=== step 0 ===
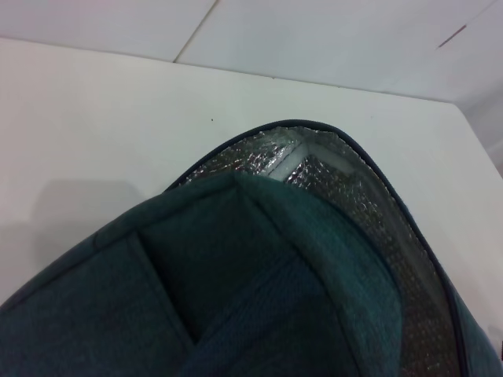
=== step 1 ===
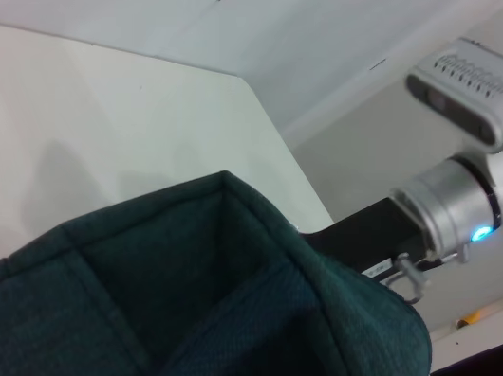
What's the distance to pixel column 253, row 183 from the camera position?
Around 693 millimetres.
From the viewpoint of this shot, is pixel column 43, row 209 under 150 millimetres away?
No.
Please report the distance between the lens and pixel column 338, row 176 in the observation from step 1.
I'd estimate 1405 millimetres.
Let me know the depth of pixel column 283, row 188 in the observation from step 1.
About 766 millimetres.
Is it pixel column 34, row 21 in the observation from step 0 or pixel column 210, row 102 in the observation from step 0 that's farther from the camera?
Looks like pixel column 210, row 102 in the observation from step 0.
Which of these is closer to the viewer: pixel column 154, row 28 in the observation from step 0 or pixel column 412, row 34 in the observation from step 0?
Pixel column 154, row 28 in the observation from step 0 is the nearer one.
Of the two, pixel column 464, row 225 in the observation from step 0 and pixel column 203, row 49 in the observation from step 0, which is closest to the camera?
Closer: pixel column 203, row 49 in the observation from step 0
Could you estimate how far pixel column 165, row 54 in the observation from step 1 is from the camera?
The camera is 660 millimetres from pixel column 165, row 54 in the observation from step 1.
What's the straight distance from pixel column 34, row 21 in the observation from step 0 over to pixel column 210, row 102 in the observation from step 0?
They're about 169 millimetres apart.
